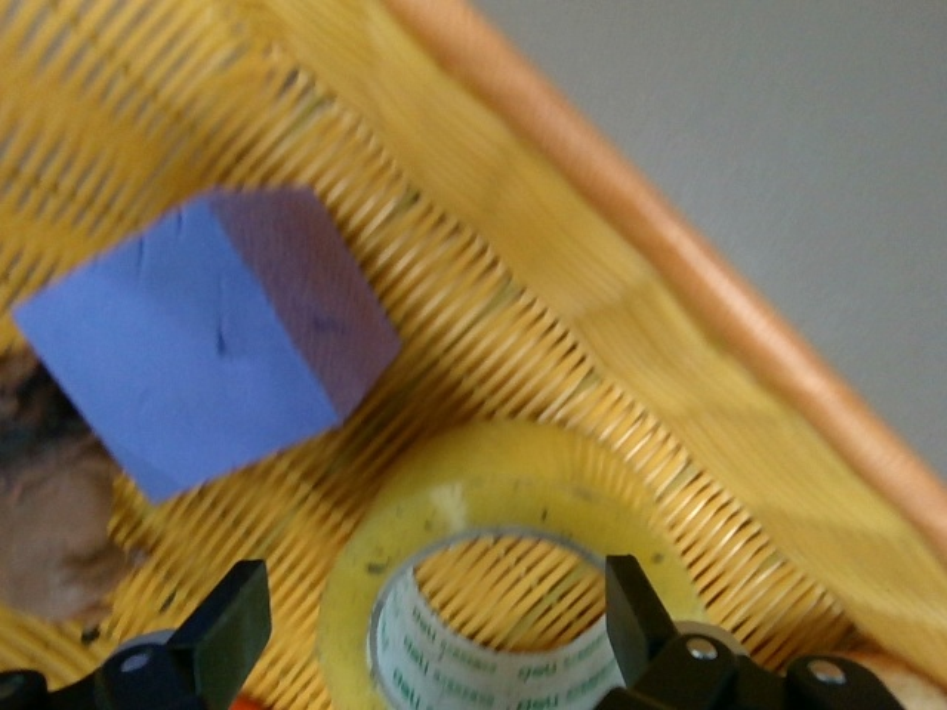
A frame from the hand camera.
The correct sideways move for the gripper to avoid the purple cube @ column 194, row 348 is to the right.
The purple cube @ column 194, row 348 sits, compared with the tape, to the left in the photo.
As seen in the photo, from the gripper the yellow tray @ column 623, row 312 is off to the right.
The way the purple cube @ column 194, row 348 must go, vertically in the frame, to land at the tape is down.
Gripper direction (vertical, image) to get away from the yellow tray @ column 623, row 312: down.
Judged by distance to the camera, the tape versus the purple cube @ column 194, row 348 is farther.
